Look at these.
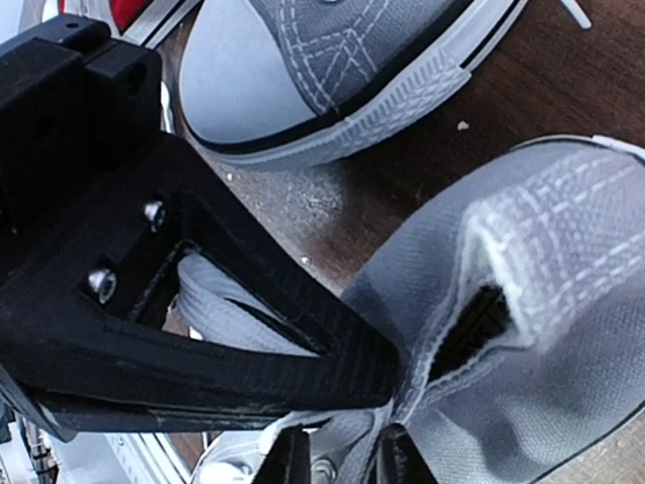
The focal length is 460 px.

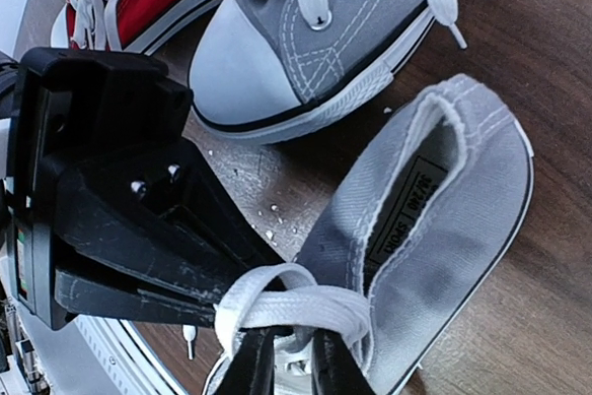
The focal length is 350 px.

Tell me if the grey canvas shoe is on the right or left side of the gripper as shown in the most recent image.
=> Right.
